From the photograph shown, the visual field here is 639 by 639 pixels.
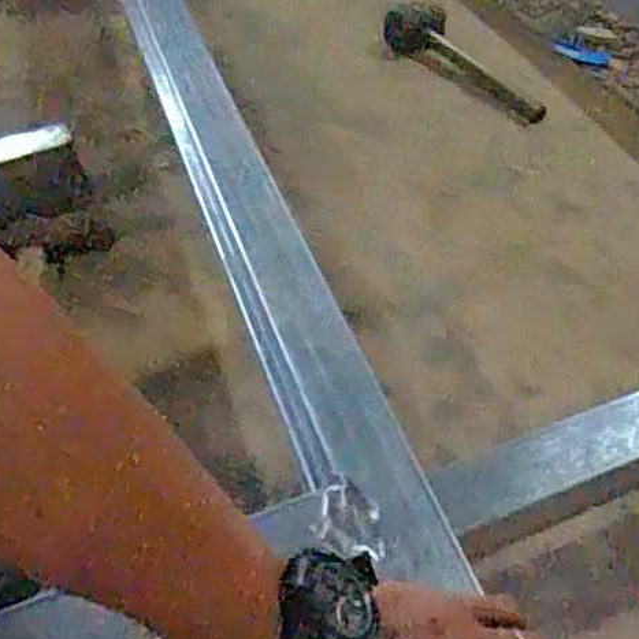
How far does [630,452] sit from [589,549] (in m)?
0.132

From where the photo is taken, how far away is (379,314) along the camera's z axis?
0.875 metres

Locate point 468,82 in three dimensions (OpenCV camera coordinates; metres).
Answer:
(0.231, -0.368, 1.163)

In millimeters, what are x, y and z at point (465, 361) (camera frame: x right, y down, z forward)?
(154, 44, 802)

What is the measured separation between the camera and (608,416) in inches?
21.55

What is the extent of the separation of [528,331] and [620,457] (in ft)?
0.959

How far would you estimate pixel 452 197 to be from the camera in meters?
1.016

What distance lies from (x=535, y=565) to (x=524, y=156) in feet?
2.041

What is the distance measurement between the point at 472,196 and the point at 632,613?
1.897 ft

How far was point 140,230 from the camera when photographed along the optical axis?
97.9cm

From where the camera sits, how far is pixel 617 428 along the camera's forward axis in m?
0.538

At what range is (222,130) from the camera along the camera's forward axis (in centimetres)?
74.5

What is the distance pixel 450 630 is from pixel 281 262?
35.0cm

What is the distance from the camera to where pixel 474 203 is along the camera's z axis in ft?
3.287

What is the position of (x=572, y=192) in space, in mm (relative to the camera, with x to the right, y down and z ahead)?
(331, -167, 971)

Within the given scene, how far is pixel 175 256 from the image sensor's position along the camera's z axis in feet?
3.115

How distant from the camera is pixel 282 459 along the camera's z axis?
2.331 feet
